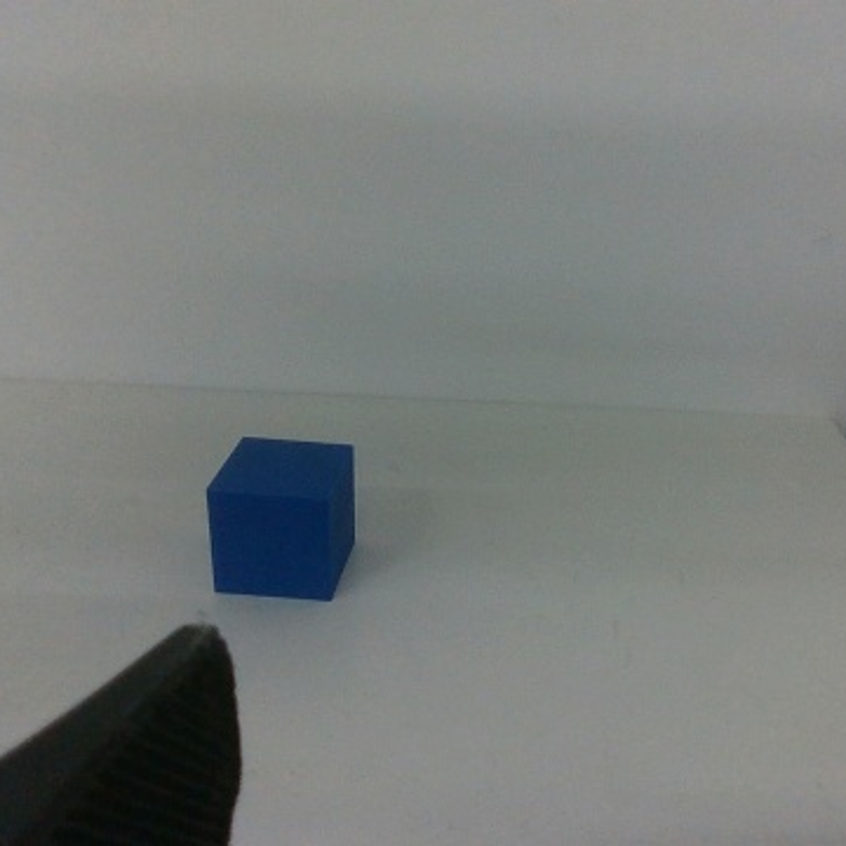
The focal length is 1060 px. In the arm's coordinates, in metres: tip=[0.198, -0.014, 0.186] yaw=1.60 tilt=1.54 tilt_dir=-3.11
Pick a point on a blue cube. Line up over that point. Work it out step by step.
Blue cube: pixel (280, 518)
Where the gripper would land: below the image
Error right in the image ≈ -0.094 m
Error up in the image ≈ 0.291 m
Image right, in the arm's axes = (cos(yaw), sin(yaw)) = (cos(1.60), sin(1.60)) = (-0.029, 1.000)
Image up, in the arm's axes = (-sin(yaw), cos(yaw)) = (-1.000, -0.029)
Move = error right · image right + error up · image up = -0.094 · (-0.029, 1.000) + 0.291 · (-1.000, -0.029) = (-0.288, -0.102) m
New position = tip + move = (0.198, -0.014) + (-0.288, -0.102) = (-0.090, -0.116) m
Length of the move = √((-0.288)² + (-0.102)²) = 0.306 m
Lined up before moving (within 0.02 m)? 0.306 ≥ 0.02, so no
